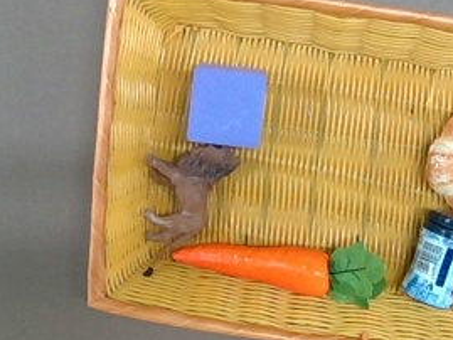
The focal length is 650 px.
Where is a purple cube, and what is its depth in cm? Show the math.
Position in the image: (226, 111)
Endpoints: (223, 144), (231, 68)
Size in pixels = √((231 - 223)² + (144 - 68)²) = 76 px
True size ≈ 6.1 cm
Distance = focal length · true size / size in pixels = 650 · 6.1 / 76 = 52.2 cm
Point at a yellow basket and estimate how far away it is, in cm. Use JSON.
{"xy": [369, 78], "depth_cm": 58.3}
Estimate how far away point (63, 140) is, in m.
0.592
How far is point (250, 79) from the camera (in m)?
0.524
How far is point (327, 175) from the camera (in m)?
0.590
